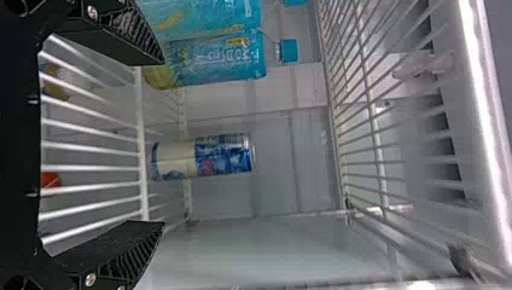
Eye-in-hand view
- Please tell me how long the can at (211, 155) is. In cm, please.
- 12.7 cm
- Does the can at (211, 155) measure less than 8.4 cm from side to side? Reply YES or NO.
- YES
